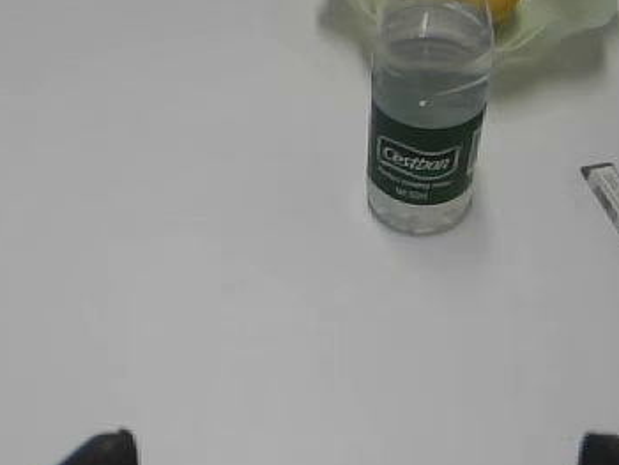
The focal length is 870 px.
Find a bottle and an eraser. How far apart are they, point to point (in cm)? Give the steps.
Bottle: at (434, 50), depth ~ 39.7 cm
Eraser: at (611, 188), depth ~ 49.1 cm
Difference across the image ~ 12.3 cm
Depth difference = 49.1 - 39.7 = 9.4 cm
Straight-line distance = sqrt(difference across the image**2 + depth difference**2) = sqrt(12.3**2 + 9.4**2) = 15.5 cm
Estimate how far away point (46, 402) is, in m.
0.404
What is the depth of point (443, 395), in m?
0.409
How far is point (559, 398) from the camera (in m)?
0.409
